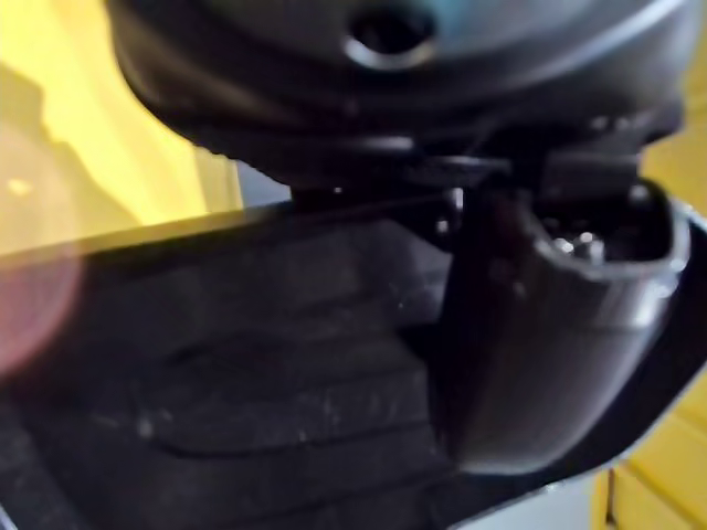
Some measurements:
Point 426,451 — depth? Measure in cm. 12.1 cm.
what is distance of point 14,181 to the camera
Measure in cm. 11.4 cm.
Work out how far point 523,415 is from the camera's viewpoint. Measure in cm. 6.7 cm.
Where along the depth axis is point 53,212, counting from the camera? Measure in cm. 12.9 cm.
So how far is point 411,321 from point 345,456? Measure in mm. 56 mm.
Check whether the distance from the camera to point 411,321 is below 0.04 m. Nope.
